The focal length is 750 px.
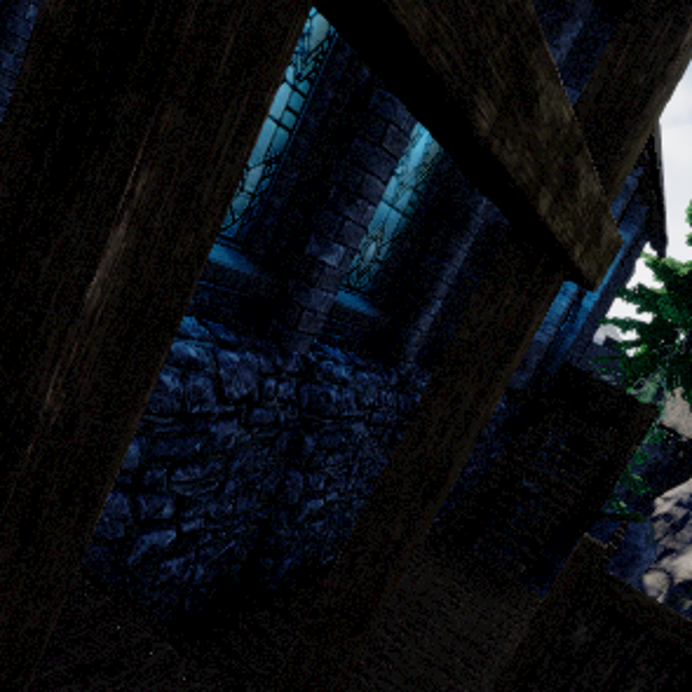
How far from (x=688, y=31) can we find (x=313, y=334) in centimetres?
504

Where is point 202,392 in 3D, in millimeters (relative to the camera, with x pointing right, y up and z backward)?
(-1225, -449, -6665)

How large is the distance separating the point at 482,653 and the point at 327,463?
358cm

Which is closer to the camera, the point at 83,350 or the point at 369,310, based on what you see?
the point at 83,350

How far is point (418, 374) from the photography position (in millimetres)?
11998

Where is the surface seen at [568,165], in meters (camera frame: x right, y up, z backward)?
(0.85, 0.66, -2.94)

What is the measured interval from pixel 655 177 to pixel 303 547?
13.4 m

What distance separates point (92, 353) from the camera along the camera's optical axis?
1412 millimetres

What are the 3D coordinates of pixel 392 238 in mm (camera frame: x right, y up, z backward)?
(627, 1285, -9866)

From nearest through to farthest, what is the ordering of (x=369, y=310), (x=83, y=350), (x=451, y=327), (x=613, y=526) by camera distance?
(x=83, y=350) → (x=369, y=310) → (x=451, y=327) → (x=613, y=526)

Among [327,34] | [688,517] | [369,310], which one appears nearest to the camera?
[327,34]

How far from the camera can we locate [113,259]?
4.47ft

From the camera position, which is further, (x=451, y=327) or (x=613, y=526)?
(x=613, y=526)

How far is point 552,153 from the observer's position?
8.94ft

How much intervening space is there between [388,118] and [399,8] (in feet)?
20.6

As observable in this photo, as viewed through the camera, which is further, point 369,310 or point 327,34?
point 369,310

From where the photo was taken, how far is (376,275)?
392 inches

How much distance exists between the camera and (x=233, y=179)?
153 cm

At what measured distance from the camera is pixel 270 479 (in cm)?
847

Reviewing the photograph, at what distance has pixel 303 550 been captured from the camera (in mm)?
9666

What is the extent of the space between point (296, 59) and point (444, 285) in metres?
4.40

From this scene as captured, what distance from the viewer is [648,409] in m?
16.5

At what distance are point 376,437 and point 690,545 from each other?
30137 mm
